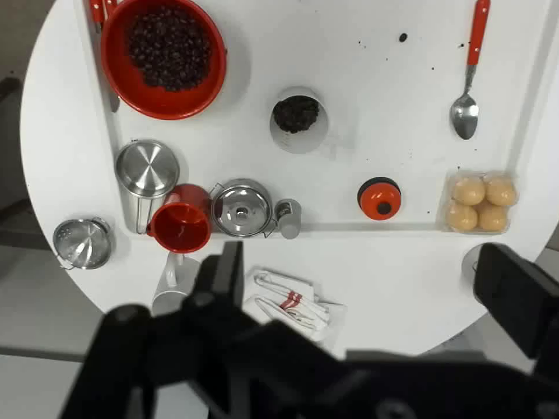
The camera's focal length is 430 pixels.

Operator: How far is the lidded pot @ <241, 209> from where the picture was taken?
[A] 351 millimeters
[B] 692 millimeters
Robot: [B]
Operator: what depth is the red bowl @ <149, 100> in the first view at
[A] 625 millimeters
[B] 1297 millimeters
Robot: [A]
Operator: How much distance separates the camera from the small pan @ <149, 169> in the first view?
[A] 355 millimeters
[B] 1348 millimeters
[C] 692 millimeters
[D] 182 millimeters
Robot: [C]
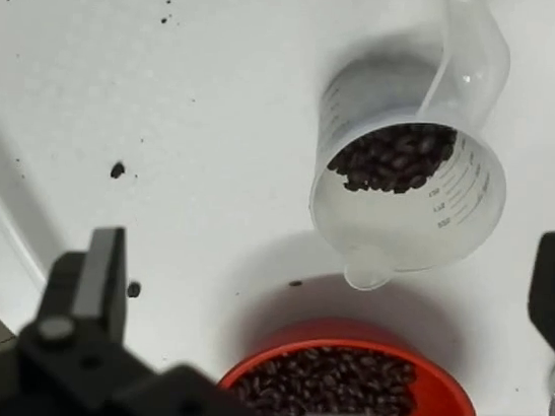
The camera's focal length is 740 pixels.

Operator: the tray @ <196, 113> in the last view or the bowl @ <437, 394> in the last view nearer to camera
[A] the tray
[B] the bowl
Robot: [A]
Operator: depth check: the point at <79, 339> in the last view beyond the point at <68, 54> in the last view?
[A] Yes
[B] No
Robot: [B]
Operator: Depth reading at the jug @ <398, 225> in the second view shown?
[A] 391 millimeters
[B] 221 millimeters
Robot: [A]
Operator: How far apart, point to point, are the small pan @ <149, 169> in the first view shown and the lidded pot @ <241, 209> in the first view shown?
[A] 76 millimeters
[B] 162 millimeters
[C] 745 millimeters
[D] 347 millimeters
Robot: [B]
